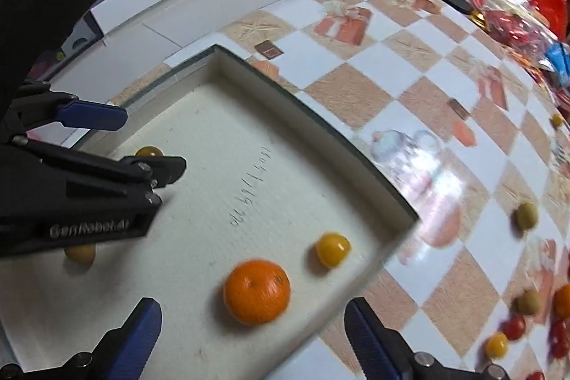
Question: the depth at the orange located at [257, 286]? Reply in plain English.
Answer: Its depth is about 0.157 m.

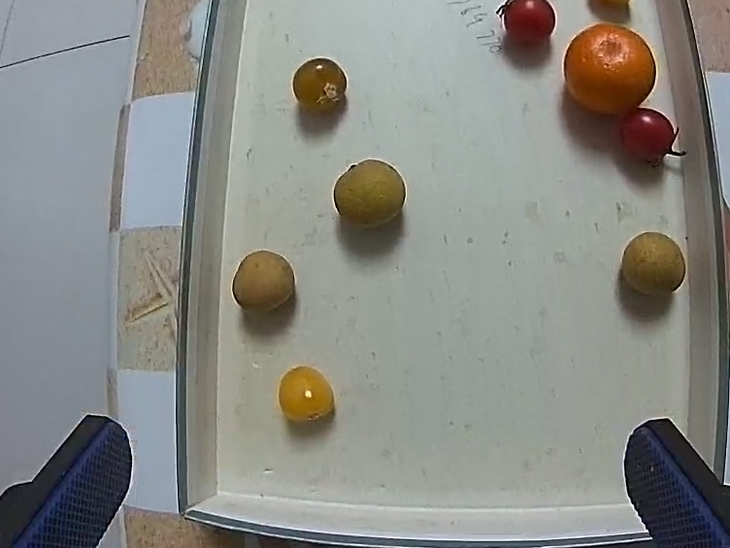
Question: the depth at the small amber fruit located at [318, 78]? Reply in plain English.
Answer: Its depth is about 0.247 m.

